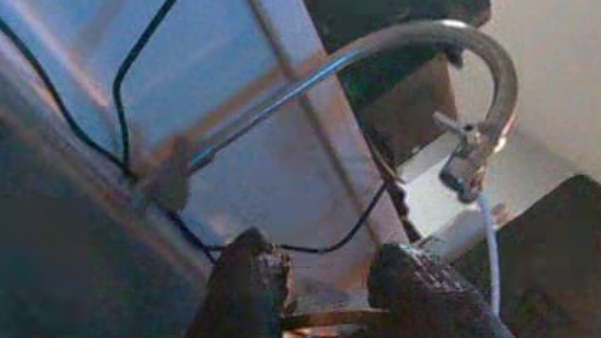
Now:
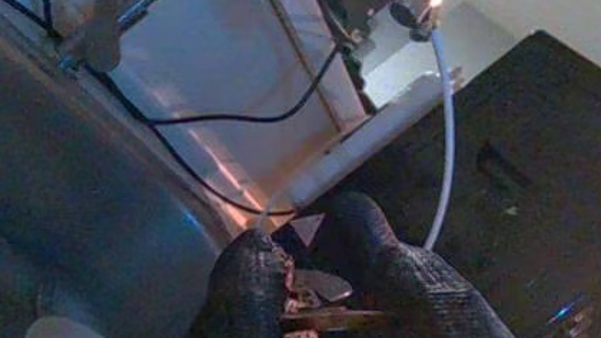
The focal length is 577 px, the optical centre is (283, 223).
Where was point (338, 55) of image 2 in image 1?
[386, 192]
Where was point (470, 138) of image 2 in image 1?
[513, 275]
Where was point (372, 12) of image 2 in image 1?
[417, 149]
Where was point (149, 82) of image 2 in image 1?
[208, 213]
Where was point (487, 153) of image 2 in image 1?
[533, 293]
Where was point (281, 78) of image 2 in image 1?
[330, 210]
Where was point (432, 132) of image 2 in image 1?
[476, 266]
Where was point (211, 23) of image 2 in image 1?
[268, 163]
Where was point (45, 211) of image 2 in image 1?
[106, 334]
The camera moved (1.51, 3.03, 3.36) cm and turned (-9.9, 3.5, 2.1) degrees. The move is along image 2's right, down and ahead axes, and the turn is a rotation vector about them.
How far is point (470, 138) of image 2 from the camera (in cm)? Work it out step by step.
Same point in image 1: (513, 275)
Lens distortion: small
Without the rotation = (513, 275) rotated by (9.9, -3.5, -2.1) degrees = (473, 167)
Parallax in y = 167 - 138 = 29 px
Pixels from centre = 167 - 223 = -56 px
Depth = (focal length × move down - pixels from centre × move ahead) / parallax = (577 × 3.03 - (-56) × 3.36) / 29 = (1748.31 - (-188.16)) / 29 = 1936.47 / 29 = 66.8 cm
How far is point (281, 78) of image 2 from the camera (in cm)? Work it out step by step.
Same point in image 1: (330, 210)
Lens distortion: small
Without the rotation = (330, 210) rotated by (9.9, -3.5, -2.1) degrees = (293, 108)
Parallax in y = 108 - 78 = 30 px
Pixels from centre = 108 - 223 = -115 px
Depth = (focal length × move down - pixels from centre × move ahead) / parallax = (577 × 3.03 - (-115) × 3.36) / 30 = (1748.31 - (-386.4)) / 30 = 2134.71 / 30 = 71.2 cm
